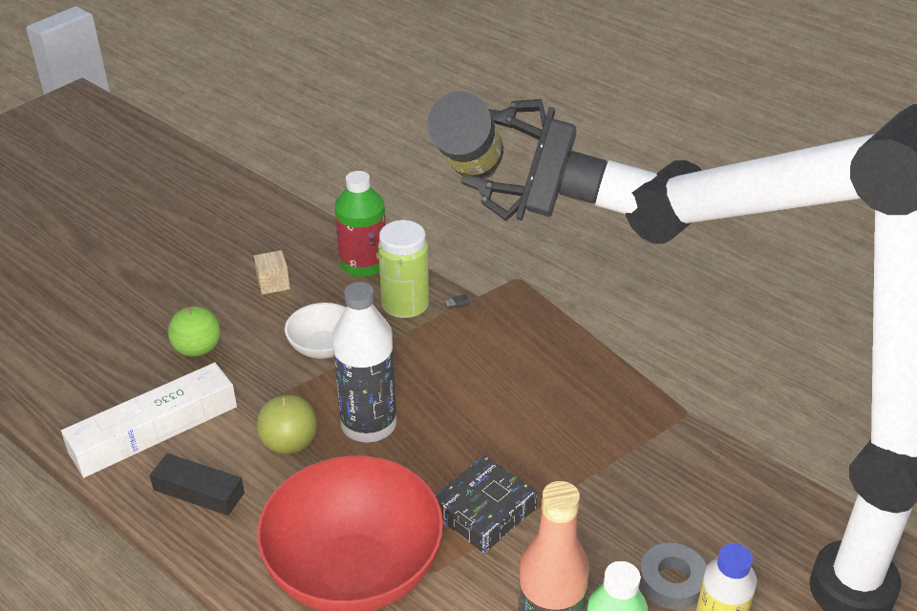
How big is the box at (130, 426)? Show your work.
Physical span ≈ 19.0 cm
Edges: (70, 454), (231, 381)
Apparent span = √((231 − 70)² + (454 − 381)²) = 177 px
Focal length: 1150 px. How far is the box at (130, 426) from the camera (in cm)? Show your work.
Depth = focal length × physical span ÷ apparent span = 1150 × 19.0 ÷ 177 = 123.4 cm
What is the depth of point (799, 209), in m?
3.131
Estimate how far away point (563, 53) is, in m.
3.795
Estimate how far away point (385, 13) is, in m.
4.015
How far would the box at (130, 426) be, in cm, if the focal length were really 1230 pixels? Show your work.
Depth = focal length × physical span ÷ apparent span = 1230 × 19.0 ÷ 177 = 132.0 cm
